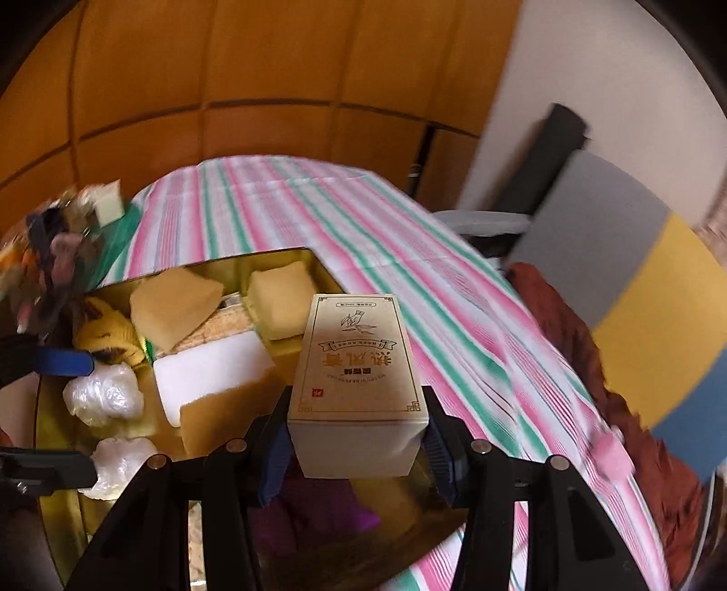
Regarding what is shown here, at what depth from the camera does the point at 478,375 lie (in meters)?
0.257

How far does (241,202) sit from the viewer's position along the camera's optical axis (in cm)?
43.4

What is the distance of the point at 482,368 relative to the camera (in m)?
0.263

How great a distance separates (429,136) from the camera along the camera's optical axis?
0.901 meters

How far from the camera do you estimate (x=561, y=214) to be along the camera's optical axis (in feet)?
2.126

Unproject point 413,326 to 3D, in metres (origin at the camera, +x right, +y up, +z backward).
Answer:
(0.061, -0.009, -0.295)

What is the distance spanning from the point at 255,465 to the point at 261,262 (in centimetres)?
23.0

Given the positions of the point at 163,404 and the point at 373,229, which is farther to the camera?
the point at 373,229

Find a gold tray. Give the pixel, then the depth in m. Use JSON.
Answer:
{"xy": [272, 257], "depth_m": 0.268}

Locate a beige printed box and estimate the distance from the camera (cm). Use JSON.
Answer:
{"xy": [358, 377], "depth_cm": 11.3}

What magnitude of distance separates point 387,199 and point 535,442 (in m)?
0.497

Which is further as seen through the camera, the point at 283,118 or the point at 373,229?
the point at 283,118

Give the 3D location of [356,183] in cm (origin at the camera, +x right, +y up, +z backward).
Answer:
(0.0, 30.2, -57.6)

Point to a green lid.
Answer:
[118, 232]

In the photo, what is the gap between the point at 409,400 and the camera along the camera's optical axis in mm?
102

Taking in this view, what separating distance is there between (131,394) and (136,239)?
0.297m

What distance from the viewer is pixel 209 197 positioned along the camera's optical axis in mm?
433

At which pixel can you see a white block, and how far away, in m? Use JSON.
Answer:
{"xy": [209, 368], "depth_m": 0.191}

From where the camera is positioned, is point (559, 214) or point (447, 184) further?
point (447, 184)

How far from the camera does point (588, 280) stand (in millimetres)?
601

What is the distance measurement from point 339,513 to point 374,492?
4.7cm
